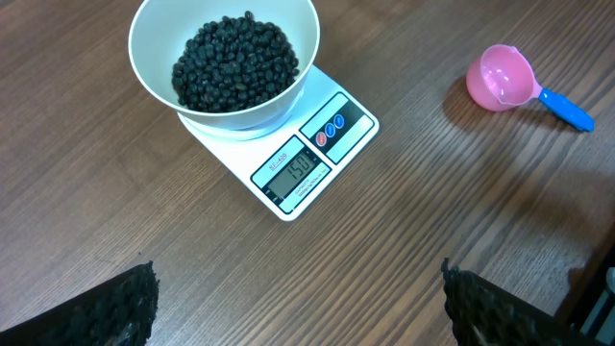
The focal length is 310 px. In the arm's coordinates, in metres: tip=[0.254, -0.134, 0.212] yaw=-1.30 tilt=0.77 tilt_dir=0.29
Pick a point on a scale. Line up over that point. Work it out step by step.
Scale: pixel (286, 155)
Spot straight below the gripper: (310, 277)
Error right in the picture ≈ -0.025 m
Error up in the picture ≈ 0.121 m
Picture right, in the arm's axes = (cos(yaw), sin(yaw)) = (cos(-1.30), sin(-1.30)) = (0.267, -0.964)
Picture up, in the arm's axes = (-sin(yaw), cos(yaw)) = (0.964, 0.267)
Move = error right * picture right + error up * picture up = -0.025 * (0.267, -0.964) + 0.121 * (0.964, 0.267) = (0.110, 0.056) m
Goal = tip + move = (0.254, -0.134) + (0.110, 0.056) = (0.364, -0.078) m
Length of the move = sqrt(0.110^2 + 0.056^2) = 0.123 m
Lined up already (within 0.02 m)? 0.123 >= 0.02, so no
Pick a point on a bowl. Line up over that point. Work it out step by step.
Bowl: pixel (167, 22)
Spot straight below the gripper: (310, 277)
Error right in the picture ≈ -0.142 m
Error up in the picture ≈ 0.237 m
Picture right, in the arm's axes = (cos(yaw), sin(yaw)) = (cos(-1.30), sin(-1.30)) = (0.267, -0.964)
Picture up, in the arm's axes = (-sin(yaw), cos(yaw)) = (0.964, 0.267)
Move = error right * picture right + error up * picture up = -0.142 * (0.267, -0.964) + 0.237 * (0.964, 0.267) = (0.191, 0.200) m
Goal = tip + move = (0.254, -0.134) + (0.191, 0.200) = (0.445, 0.066) m
Length of the move = sqrt(0.191^2 + 0.200^2) = 0.277 m
Lined up already (within 0.02 m)? 0.277 >= 0.02, so no
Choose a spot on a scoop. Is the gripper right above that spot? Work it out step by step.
Scoop: pixel (503, 85)
Spot straight below the gripper: (310, 277)
Error right in the picture ≈ 0.220 m
Error up in the picture ≈ 0.213 m
Picture right, in the arm's axes = (cos(yaw), sin(yaw)) = (cos(-1.30), sin(-1.30)) = (0.267, -0.964)
Picture up, in the arm's axes = (-sin(yaw), cos(yaw)) = (0.964, 0.267)
Move = error right * picture right + error up * picture up = 0.220 * (0.267, -0.964) + 0.213 * (0.964, 0.267) = (0.264, -0.155) m
Goal = tip + move = (0.254, -0.134) + (0.264, -0.155) = (0.518, -0.289) m
Length of the move = sqrt(0.264^2 + (-0.155)^2) = 0.306 m
Lined up (within 0.02 m)? 0.306 >= 0.02, so no
